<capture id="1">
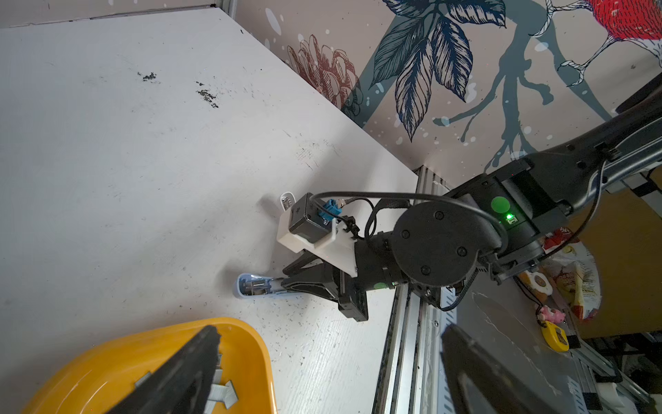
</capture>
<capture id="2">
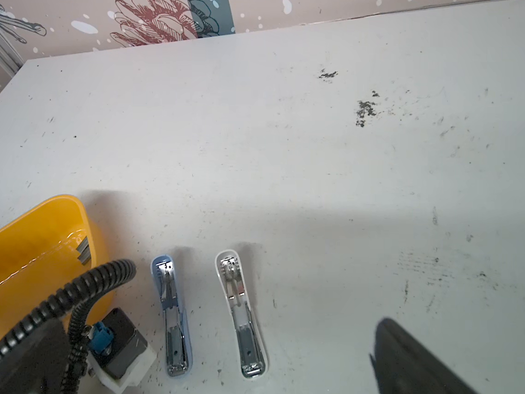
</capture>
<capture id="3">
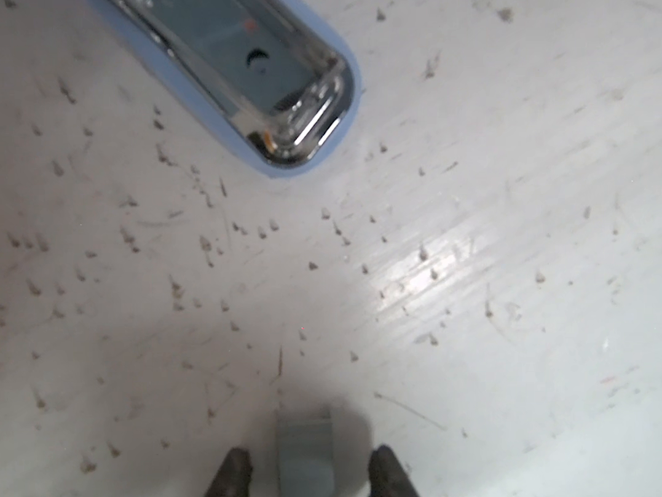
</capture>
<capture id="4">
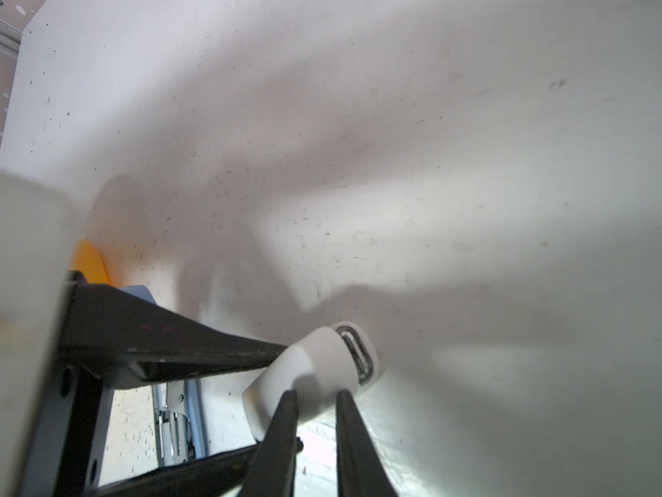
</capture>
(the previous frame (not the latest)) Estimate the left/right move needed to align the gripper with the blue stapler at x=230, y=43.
left 0.011 m
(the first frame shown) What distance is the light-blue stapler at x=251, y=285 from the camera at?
0.301 m
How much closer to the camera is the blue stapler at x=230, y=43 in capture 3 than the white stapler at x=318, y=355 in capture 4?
0.034 m
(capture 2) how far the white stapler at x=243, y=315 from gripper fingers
0.239 m
